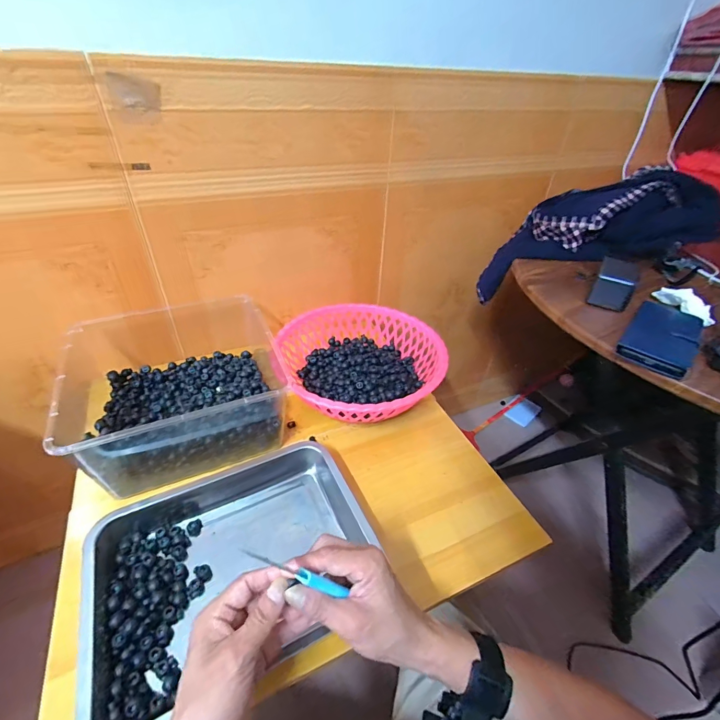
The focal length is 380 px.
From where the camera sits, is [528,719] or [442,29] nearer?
[528,719]

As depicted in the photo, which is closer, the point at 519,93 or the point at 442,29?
the point at 519,93

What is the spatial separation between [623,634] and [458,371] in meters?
0.726

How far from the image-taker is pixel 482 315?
1056mm

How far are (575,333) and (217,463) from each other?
1.817 feet

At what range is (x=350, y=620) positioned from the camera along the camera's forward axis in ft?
1.027

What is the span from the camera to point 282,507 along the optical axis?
0.533m

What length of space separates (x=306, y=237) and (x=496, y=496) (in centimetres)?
57.4

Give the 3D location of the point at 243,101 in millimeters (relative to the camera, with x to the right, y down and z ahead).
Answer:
(-174, -389, 566)

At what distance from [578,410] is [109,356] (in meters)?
1.411

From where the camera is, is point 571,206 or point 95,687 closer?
point 95,687

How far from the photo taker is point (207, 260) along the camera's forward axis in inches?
27.09

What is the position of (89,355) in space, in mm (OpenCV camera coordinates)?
(-495, -8, 688)

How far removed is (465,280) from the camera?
3.189 feet

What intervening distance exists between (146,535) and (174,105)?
59.6 cm

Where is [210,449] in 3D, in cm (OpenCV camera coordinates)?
(-21.6, 12.9, 54.6)

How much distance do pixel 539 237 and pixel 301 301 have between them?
1.644 feet

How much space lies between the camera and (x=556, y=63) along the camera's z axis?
1026 mm

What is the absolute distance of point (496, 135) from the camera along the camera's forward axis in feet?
3.134

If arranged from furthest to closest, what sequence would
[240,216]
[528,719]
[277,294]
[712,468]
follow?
1. [712,468]
2. [277,294]
3. [240,216]
4. [528,719]

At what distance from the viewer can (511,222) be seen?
878 millimetres

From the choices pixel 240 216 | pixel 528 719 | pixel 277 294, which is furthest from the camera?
pixel 277 294

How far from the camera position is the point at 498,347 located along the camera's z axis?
1457 millimetres
